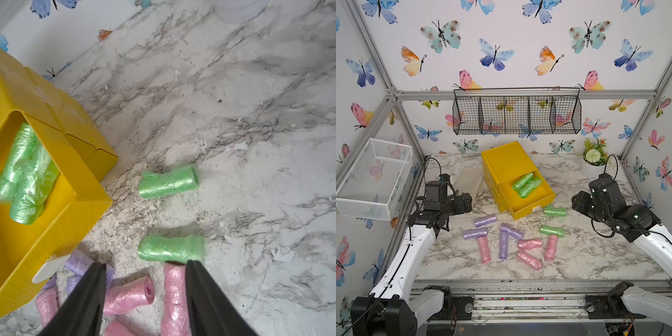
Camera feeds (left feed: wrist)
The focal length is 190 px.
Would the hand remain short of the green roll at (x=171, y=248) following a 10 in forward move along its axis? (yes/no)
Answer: No
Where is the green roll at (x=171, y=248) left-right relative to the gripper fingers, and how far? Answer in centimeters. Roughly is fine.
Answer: About 5 cm right, I think.
